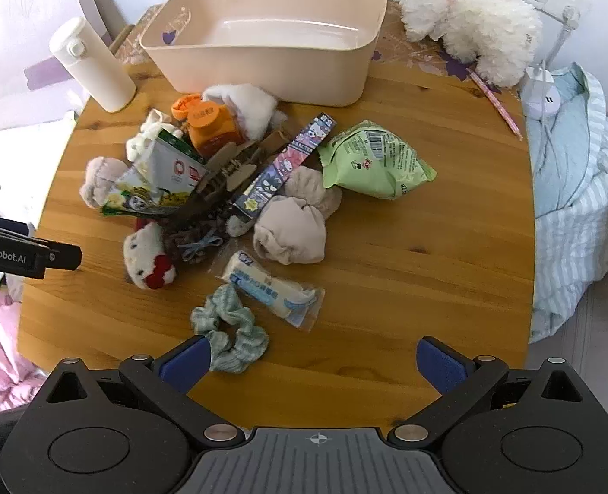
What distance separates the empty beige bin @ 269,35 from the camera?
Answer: 34.4 cm
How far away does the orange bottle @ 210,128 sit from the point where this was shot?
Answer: 26.7 cm
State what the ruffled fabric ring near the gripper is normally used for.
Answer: Tying back hair
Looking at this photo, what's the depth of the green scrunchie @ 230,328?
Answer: 29.8 cm
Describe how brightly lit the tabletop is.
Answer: Evenly and fairly brightly lit
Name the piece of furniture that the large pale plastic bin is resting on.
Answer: A wooden table
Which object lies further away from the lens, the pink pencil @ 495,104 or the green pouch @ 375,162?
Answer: The pink pencil
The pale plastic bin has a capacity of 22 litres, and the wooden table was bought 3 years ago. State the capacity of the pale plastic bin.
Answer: The pale plastic bin has a capacity of 22 litres.
